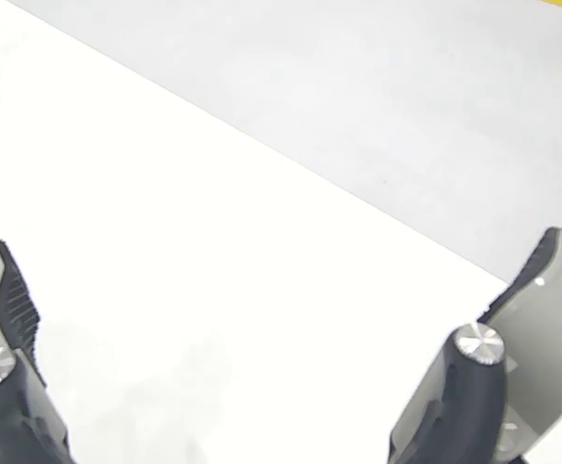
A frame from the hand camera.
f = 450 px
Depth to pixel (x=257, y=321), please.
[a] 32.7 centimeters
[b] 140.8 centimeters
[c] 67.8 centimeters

a

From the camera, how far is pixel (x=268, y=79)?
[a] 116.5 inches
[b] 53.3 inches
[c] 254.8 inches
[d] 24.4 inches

b

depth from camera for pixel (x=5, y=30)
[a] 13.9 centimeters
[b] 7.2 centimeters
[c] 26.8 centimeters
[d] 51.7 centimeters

d

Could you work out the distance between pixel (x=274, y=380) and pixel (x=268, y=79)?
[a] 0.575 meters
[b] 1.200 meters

b

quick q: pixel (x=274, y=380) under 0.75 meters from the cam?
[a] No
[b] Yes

b

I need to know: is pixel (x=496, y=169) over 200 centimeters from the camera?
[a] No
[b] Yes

a

